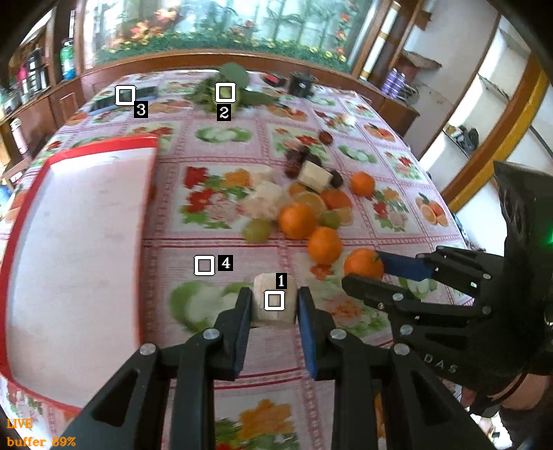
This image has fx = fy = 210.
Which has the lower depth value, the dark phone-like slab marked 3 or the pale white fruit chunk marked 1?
The pale white fruit chunk.
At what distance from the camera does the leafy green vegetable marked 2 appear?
Approximately 31 centimeters.
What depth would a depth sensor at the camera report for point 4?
Estimated at 18 centimeters.
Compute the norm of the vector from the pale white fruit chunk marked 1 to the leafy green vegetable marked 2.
Close to 36 centimeters.
